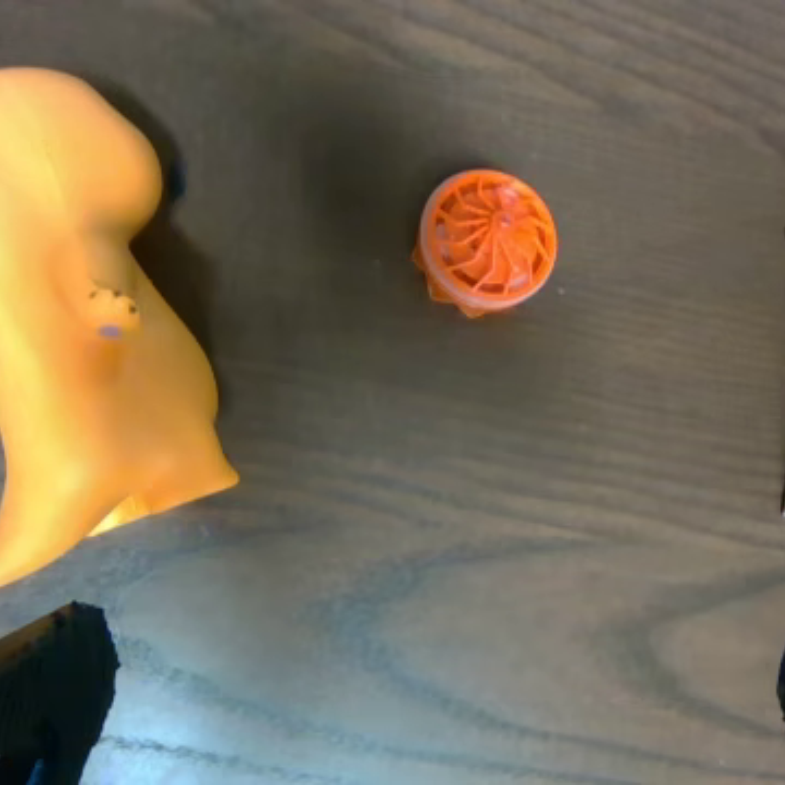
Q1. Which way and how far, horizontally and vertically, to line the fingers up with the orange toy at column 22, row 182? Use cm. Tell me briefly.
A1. 11.1 cm left and 4.0 cm up.

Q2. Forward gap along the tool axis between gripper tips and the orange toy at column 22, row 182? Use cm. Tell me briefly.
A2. 12.3 cm more.

